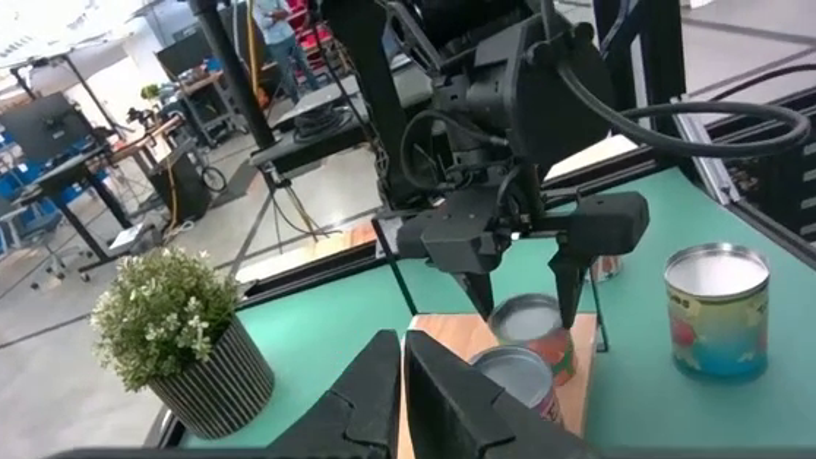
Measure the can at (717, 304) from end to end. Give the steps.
Real size ≈ 10.8 cm
Opposite edges: (717, 243), (717, 376)
Apparent size = 376 - 243 = 133 px
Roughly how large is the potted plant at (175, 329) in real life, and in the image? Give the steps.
Real size ≈ 22.9 cm
Opposite edges: (117, 278), (262, 406)
Apparent size = sqrt((262 - 117)^2 + (406 - 278)^2) = 193 px
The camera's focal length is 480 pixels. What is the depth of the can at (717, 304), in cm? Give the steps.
Depth = focal length * real size / apparent size = 480 * 10.8 / 133 = 39.0 cm
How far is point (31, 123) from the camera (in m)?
3.681
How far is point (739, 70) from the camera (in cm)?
267.7
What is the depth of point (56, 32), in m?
4.520
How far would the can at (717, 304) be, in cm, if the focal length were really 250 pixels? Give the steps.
Depth = focal length * real size / apparent size = 250 * 10.8 / 133 = 20.3 cm
